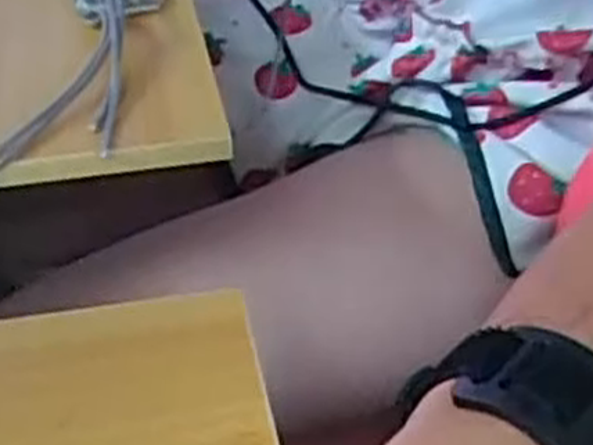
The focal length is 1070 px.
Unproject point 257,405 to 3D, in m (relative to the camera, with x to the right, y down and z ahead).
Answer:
(-0.015, 0.068, 0.393)

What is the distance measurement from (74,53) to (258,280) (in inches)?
6.07

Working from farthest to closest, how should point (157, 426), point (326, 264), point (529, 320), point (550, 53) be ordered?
point (550, 53)
point (326, 264)
point (157, 426)
point (529, 320)

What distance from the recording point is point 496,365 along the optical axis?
26.4 cm

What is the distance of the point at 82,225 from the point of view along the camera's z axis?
2.390ft

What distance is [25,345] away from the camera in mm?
421

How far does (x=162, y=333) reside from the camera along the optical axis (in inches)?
16.75

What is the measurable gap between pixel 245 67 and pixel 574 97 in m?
0.231

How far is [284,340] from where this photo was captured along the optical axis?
1.917 feet

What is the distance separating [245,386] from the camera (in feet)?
1.316

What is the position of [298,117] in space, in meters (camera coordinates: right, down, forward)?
(0.001, -0.069, 0.710)

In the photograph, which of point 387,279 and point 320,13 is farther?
point 320,13

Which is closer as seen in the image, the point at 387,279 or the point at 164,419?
the point at 164,419

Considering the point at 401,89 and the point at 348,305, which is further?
the point at 401,89

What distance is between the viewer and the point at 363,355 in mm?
594

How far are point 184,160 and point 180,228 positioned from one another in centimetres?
14.3

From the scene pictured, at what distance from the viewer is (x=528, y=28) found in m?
0.643

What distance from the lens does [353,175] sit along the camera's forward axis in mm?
621

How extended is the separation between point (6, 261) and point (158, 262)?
184mm

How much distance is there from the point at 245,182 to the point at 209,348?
317mm

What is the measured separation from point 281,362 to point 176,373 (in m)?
0.186

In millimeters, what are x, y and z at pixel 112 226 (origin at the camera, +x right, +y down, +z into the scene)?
(-126, 3, 730)

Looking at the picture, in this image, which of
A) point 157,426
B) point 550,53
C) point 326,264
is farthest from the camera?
point 550,53
